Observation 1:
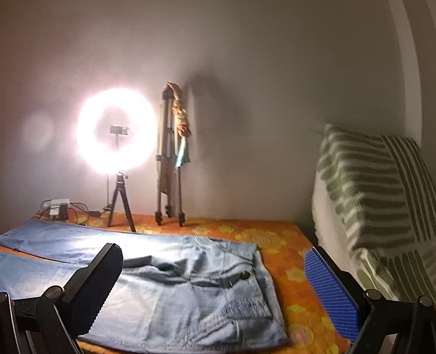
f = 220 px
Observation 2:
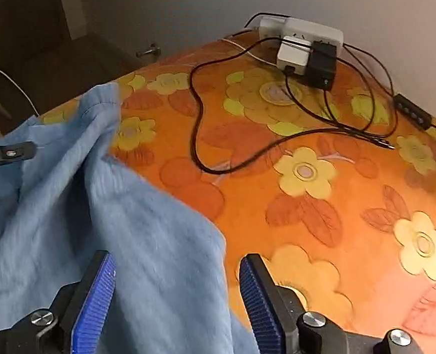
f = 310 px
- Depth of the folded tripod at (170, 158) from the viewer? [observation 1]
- About 72.6 centimetres.
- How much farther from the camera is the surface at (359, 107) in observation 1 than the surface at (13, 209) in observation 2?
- 50.2 centimetres.
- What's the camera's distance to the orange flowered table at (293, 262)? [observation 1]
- About 55.1 centimetres.
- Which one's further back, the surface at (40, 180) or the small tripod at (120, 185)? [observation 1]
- The surface at (40, 180).
